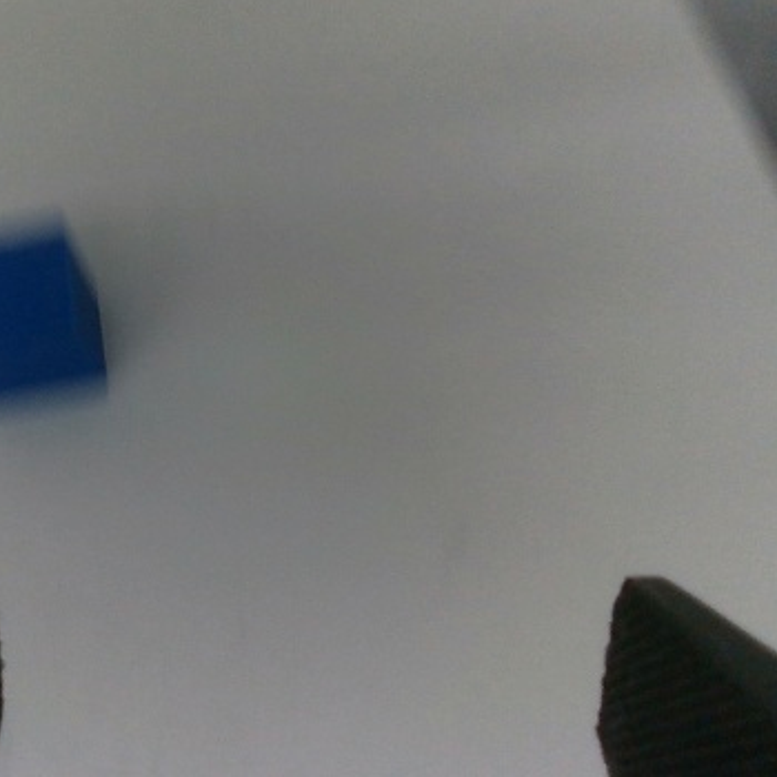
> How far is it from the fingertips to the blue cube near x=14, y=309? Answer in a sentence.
From the fingertips, the distance to the blue cube near x=14, y=309 comes to 0.250 m.
